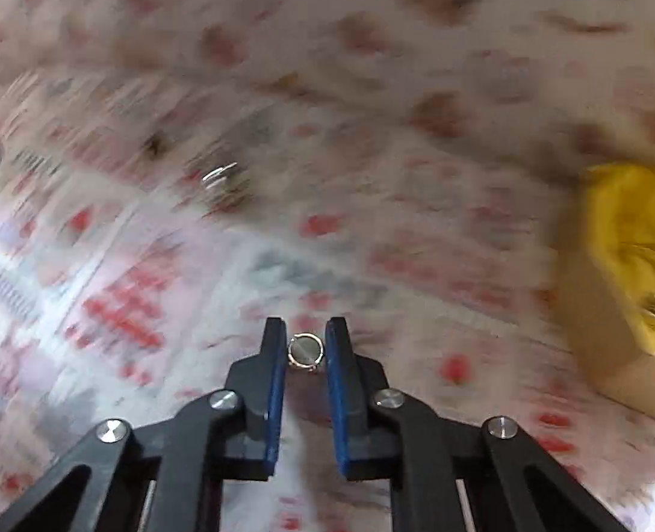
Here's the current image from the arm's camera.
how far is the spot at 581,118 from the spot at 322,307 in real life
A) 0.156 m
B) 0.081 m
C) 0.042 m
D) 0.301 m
A)

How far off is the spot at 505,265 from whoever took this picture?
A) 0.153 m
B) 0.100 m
A)

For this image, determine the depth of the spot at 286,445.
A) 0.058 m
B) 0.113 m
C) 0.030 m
B)

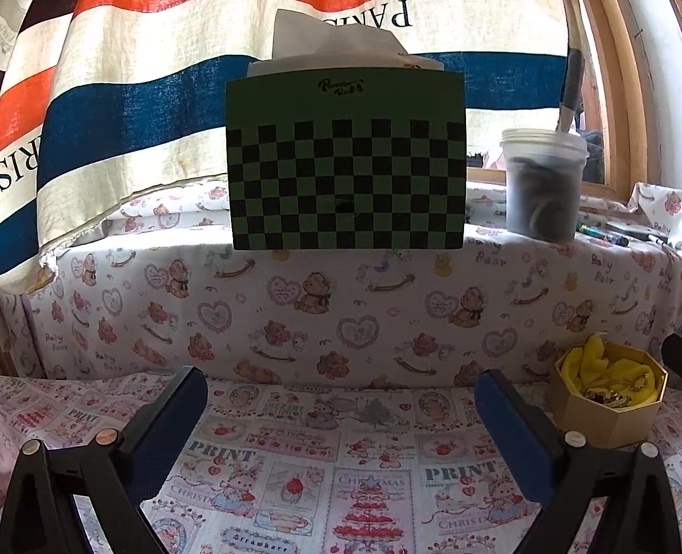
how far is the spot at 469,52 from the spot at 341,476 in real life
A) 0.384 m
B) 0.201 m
A)

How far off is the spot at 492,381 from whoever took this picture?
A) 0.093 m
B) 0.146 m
A)

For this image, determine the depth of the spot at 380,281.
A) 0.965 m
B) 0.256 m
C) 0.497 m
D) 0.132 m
B)

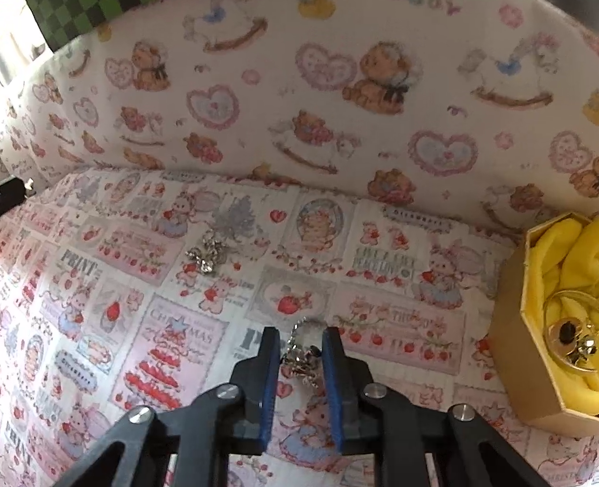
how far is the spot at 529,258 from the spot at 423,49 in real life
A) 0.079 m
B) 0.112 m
B)

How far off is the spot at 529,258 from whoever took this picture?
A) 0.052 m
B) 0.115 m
B)

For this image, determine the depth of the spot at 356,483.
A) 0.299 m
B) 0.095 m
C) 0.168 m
B)

